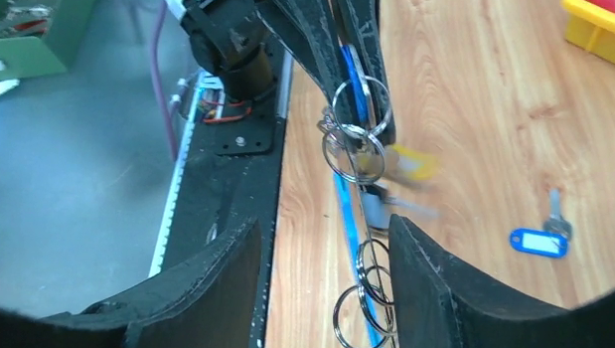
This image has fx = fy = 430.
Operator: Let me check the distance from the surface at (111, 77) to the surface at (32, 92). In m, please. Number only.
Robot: 0.132
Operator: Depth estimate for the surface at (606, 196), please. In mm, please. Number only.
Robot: 382
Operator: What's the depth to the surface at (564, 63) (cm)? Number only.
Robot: 46.5
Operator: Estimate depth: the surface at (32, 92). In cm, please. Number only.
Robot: 64.8
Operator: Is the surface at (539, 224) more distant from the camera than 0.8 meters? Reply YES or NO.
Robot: NO
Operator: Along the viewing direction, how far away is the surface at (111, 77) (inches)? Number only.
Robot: 24.6
